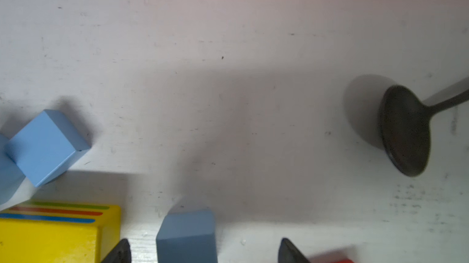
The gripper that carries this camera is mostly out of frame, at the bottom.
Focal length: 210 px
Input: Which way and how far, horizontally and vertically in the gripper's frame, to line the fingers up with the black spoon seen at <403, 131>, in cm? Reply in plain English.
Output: In the tool frame, pointing the fingers straight at the black spoon seen at <403, 131> calls for a shift of 11.5 cm right and 3.5 cm up.
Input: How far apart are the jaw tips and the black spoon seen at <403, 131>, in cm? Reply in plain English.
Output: The Euclidean distance from the gripper fingertips to the black spoon seen at <403, 131> is 12.9 cm.
